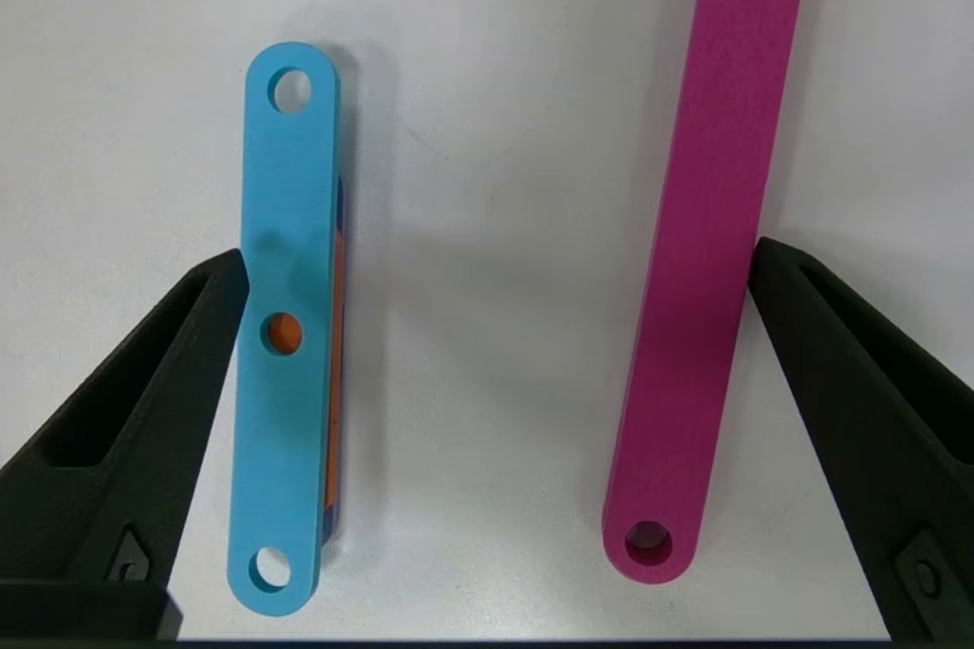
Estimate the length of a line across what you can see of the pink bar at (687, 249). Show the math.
Physical size ≈ 1.7 cm
Edges: (654, 243), (750, 261)
Size in pixels = sqrt((750 - 654)^2 + (261 - 243)^2) = 98 px
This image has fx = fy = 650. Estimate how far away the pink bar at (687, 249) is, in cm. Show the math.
Depth = focal length * physical size / size in pixels = 650 * 1.7 / 98 = 11.3 cm
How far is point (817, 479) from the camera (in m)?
0.13
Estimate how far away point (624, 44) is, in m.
0.13
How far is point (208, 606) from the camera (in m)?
0.15
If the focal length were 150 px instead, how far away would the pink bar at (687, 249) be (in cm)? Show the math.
Depth = focal length * physical size / size in pixels = 150 * 1.7 / 98 = 2.6 cm
